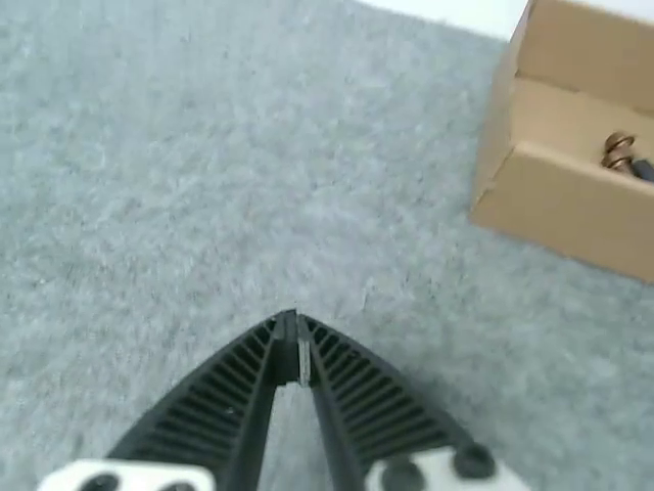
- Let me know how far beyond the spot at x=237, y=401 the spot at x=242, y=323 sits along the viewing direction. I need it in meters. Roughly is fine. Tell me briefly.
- Around 0.15 m, I think.
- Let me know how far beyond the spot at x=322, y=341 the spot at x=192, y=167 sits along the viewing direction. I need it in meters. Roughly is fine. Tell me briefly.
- Around 0.19 m, I think.
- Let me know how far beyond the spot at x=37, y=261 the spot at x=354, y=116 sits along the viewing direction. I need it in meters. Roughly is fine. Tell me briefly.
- Around 0.10 m, I think.
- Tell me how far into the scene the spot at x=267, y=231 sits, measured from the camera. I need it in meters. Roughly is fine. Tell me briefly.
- The camera is 0.28 m from the spot at x=267, y=231.
